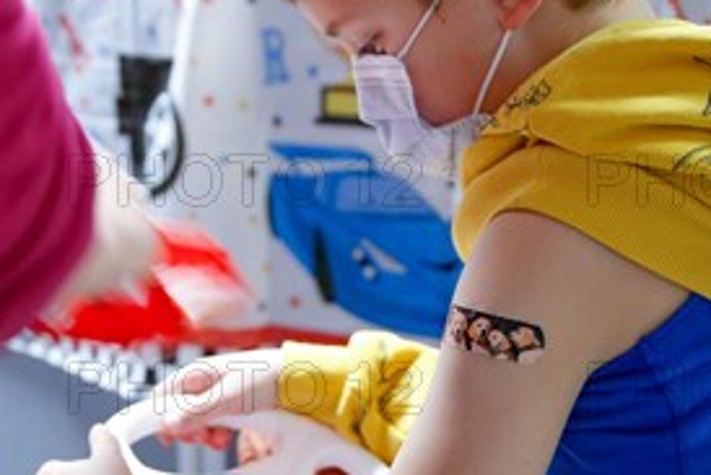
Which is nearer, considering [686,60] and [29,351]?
[686,60]

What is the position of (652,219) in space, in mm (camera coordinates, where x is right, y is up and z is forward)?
(166, 10, 633)

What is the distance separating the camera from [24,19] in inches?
19.6

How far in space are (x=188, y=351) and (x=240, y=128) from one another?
0.96 ft

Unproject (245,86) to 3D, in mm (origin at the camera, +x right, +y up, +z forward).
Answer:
(-130, 176, 1316)

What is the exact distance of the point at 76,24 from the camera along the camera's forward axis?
1.46 m

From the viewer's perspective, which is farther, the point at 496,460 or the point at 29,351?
the point at 29,351

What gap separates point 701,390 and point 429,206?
61 cm

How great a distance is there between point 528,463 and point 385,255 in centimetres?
66

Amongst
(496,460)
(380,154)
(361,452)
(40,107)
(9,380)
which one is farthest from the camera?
(9,380)

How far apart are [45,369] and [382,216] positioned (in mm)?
544

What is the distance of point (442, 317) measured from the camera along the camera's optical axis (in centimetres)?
124

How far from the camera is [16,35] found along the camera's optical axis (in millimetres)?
484

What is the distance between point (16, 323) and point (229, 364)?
45cm

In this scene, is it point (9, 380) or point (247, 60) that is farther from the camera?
point (9, 380)

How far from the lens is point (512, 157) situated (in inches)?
27.0

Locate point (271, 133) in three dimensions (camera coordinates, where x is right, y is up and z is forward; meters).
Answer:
(-0.10, 0.12, 1.33)

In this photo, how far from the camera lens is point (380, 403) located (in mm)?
919

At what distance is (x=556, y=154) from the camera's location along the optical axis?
0.66 meters

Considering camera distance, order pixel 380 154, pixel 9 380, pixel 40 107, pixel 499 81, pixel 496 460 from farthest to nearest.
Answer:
pixel 9 380 → pixel 380 154 → pixel 499 81 → pixel 496 460 → pixel 40 107

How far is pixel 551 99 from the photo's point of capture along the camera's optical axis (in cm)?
67

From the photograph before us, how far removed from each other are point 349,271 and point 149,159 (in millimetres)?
285

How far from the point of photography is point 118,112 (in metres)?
1.43
